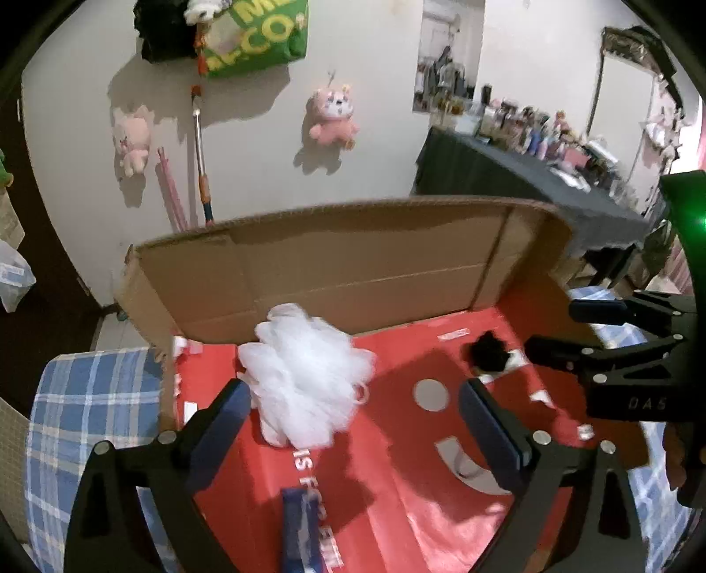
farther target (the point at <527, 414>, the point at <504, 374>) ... point at <504, 374>
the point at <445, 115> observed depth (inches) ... 34.0
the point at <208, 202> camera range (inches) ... 30.4
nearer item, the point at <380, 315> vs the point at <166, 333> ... point at <166, 333>
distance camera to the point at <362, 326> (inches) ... 9.8
